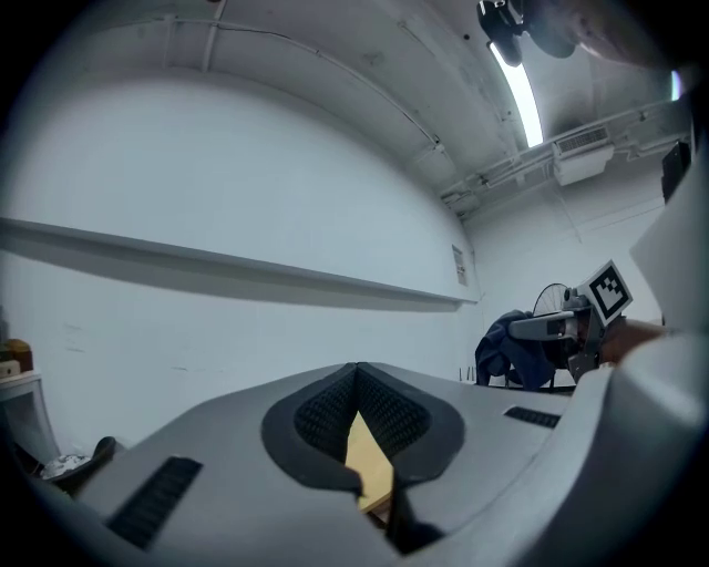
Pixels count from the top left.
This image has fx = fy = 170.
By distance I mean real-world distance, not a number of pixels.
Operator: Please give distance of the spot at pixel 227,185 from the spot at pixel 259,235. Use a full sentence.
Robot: The direct distance between the spot at pixel 227,185 and the spot at pixel 259,235 works out to 0.31 metres.
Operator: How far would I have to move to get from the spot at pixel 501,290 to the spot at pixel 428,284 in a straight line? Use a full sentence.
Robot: From the spot at pixel 501,290 to the spot at pixel 428,284 it is 1.80 metres.
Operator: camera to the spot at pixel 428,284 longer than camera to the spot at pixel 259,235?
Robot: yep
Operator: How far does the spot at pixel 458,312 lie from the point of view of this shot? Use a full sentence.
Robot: From where the picture was taken, the spot at pixel 458,312 is about 2.18 metres away.
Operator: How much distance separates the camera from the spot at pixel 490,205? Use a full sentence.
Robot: Seen from the camera, the spot at pixel 490,205 lies at a depth of 2.51 metres.
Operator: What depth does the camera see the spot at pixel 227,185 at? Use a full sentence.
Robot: From where the picture was taken, the spot at pixel 227,185 is about 0.61 metres away.
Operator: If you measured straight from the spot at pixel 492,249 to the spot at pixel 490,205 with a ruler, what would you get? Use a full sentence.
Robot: distance from the spot at pixel 492,249 to the spot at pixel 490,205 is roughly 0.92 metres
